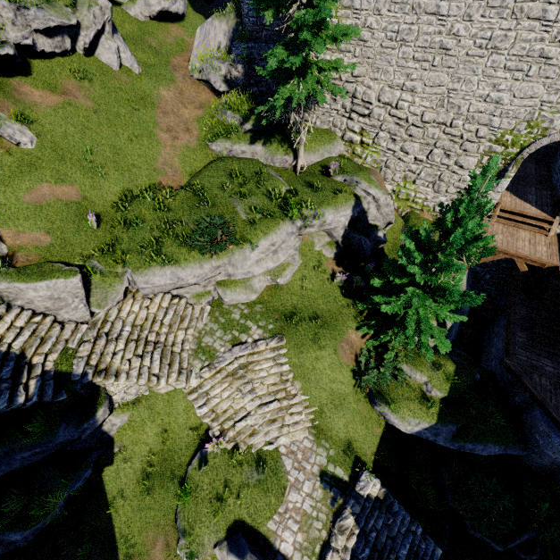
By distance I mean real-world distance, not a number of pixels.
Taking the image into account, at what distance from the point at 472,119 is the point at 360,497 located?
16.2 meters

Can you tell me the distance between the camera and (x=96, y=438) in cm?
999

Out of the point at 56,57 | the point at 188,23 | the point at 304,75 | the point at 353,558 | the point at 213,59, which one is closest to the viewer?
the point at 353,558

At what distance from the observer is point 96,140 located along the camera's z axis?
13.0 meters

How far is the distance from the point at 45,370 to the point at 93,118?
439 inches

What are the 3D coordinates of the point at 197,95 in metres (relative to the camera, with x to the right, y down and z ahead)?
(-4.79, -10.78, 16.67)

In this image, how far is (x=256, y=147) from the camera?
1499 cm

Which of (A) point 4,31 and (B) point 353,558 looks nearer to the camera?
(B) point 353,558

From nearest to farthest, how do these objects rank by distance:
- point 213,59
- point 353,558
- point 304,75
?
1. point 353,558
2. point 304,75
3. point 213,59

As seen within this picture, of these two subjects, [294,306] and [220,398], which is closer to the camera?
[220,398]

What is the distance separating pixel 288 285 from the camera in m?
13.1

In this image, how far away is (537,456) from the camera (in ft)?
36.9

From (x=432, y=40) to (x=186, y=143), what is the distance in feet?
39.7

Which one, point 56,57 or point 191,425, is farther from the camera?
point 56,57

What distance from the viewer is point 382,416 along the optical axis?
39.7 ft

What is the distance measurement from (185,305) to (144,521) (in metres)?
7.69

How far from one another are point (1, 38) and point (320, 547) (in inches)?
868

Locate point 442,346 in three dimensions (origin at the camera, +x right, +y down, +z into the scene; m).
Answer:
(6.63, 2.69, 11.65)

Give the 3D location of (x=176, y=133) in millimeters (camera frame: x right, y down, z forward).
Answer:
(-5514, -7800, 15219)

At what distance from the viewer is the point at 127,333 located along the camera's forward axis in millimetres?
10928

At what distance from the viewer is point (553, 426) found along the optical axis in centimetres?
1055

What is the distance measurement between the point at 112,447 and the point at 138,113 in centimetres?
1521

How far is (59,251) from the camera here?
426 inches
